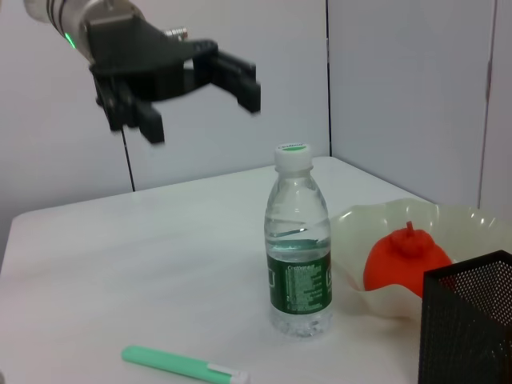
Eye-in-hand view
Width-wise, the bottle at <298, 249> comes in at 6 centimeters.
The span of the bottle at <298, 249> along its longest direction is 18 centimeters.
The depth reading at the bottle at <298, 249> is 42 centimeters.
